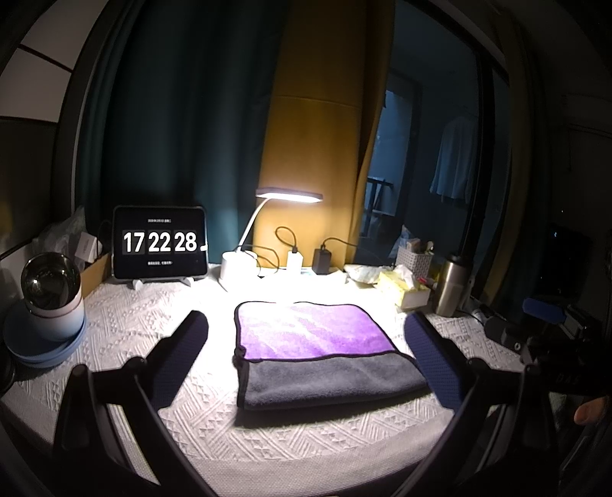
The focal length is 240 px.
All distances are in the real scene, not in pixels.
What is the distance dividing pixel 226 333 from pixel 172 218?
333 millimetres

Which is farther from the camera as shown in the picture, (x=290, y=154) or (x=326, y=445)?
(x=290, y=154)

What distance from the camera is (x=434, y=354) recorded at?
7.8 centimetres

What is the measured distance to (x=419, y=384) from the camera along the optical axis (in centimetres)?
30.1

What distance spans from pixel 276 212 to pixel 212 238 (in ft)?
0.636

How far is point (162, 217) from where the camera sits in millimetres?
513

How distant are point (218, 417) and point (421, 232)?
2.420 m

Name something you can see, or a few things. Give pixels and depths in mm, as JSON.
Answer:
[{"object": "table", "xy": [126, 317], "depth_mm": 340}]

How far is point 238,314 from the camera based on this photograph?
17.93 inches

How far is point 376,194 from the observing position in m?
2.652

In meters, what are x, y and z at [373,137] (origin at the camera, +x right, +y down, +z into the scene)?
(0.191, -0.302, 0.577)

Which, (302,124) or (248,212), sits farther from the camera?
(248,212)

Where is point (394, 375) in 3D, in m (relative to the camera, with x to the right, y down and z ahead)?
(0.150, 0.214, 0.327)

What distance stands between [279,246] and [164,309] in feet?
1.214

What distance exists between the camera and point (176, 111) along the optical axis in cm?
48.0

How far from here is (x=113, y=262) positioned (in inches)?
16.41

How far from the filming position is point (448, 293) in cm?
52.8
